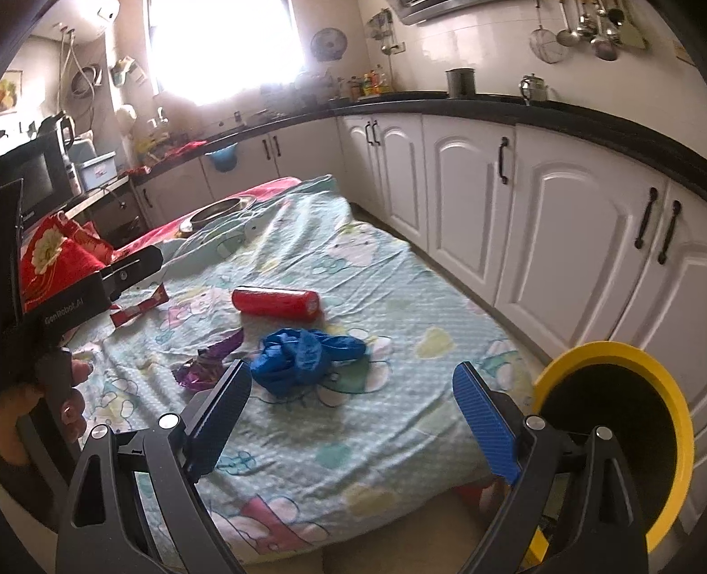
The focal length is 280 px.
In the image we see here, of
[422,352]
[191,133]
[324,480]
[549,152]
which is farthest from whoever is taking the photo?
[191,133]

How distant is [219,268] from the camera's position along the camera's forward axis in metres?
0.38

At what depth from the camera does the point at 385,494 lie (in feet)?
0.45

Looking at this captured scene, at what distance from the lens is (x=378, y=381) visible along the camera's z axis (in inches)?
8.08

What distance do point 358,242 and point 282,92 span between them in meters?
1.98

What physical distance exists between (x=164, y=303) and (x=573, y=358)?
0.52 meters

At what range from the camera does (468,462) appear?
0.15m

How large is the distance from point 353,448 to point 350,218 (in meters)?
0.34

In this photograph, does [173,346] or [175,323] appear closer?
[173,346]

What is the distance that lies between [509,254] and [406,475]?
742 mm

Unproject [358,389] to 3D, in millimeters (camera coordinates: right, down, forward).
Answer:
(4, 78, 201)

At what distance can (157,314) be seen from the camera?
12.18 inches

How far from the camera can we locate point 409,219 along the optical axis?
3.998 ft

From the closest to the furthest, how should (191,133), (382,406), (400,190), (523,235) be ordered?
1. (382,406)
2. (523,235)
3. (400,190)
4. (191,133)

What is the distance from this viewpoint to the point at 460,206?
852 mm

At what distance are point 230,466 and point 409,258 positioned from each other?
28.1 cm

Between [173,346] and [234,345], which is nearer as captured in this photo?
[234,345]

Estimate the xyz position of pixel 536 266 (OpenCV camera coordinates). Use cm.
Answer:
(49.4, -5.7, 62.7)

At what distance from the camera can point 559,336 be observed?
607mm

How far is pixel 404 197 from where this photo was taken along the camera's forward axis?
117.6 centimetres

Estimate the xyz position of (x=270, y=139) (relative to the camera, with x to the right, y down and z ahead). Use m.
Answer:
(-0.478, -0.855, 1.383)

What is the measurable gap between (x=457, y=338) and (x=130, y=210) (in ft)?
5.63

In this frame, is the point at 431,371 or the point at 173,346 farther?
the point at 173,346
